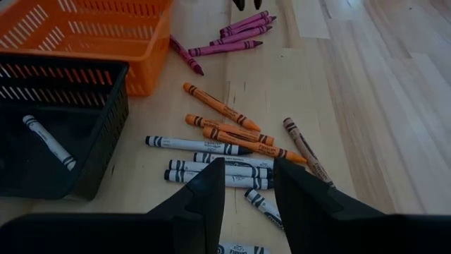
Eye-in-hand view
Based on this wrist cam shot, is the white crayon at (57, 149) left of where the TCP is now?
yep
Based on this wrist cam shot, is the orange tray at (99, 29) left of where the TCP is now?
yep
Based on this wrist cam shot, is the grey-white crayon at (256, 198) left of where the TCP is now?
nope
From the fingertips, how far forward (along the gripper axis) is the white crayon at (57, 149)?
approximately 7.1 cm
What distance separates the grey-white crayon at (256, 198) from the camera?
approximately 17.2 cm
